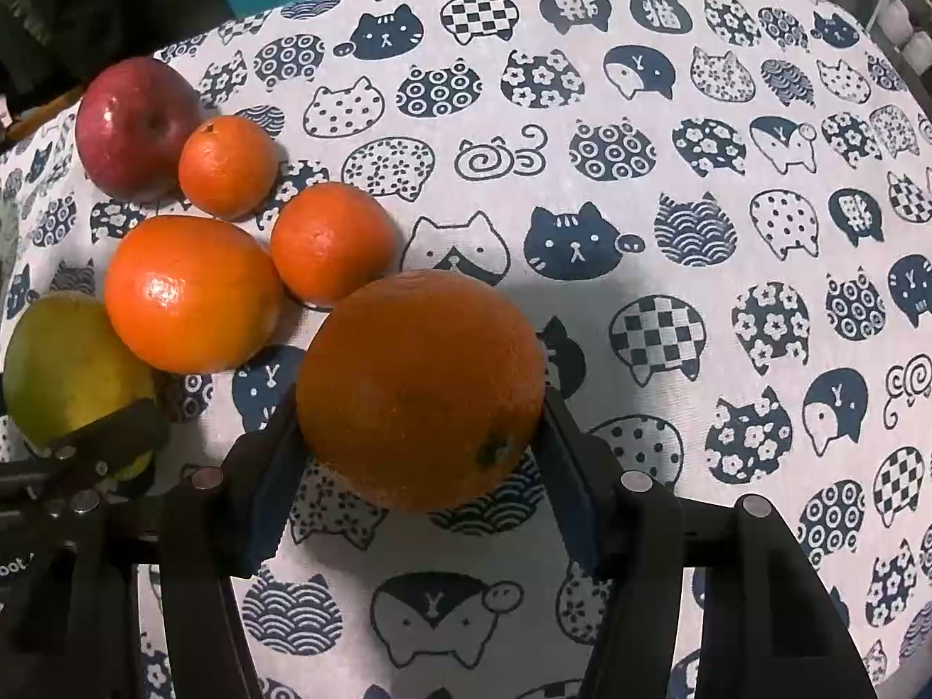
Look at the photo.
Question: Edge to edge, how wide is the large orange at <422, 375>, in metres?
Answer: 0.053

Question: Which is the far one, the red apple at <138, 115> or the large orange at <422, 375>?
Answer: red apple

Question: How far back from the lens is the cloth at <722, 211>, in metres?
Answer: 0.156

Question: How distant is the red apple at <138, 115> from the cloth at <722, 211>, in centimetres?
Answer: 26.1

